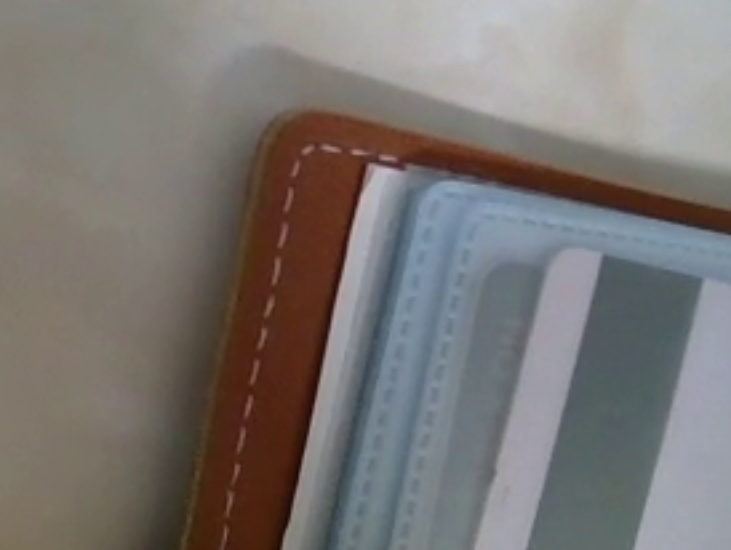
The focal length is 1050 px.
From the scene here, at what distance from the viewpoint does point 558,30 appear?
10.8 centimetres

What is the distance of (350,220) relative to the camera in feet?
0.306

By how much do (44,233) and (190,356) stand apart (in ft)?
0.059

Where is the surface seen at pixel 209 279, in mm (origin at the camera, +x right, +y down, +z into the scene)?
(-14, 0, 93)

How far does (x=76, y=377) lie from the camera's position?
3.49 inches

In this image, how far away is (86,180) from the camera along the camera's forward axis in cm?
8.6

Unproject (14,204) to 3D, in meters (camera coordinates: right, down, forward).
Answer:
(-0.029, -0.006, 0.083)

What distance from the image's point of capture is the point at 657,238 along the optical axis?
110 millimetres

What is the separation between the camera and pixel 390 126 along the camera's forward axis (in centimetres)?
9.6

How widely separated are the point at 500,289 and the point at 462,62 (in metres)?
0.022

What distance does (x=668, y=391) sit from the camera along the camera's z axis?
114 mm

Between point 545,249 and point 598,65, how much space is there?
22 mm

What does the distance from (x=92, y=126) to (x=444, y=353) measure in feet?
0.126

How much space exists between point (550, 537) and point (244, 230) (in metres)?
0.046

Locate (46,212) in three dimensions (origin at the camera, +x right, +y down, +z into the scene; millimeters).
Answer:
(-26, -5, 84)

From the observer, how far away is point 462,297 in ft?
0.325

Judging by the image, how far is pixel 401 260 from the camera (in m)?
0.096

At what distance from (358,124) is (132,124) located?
0.79 inches
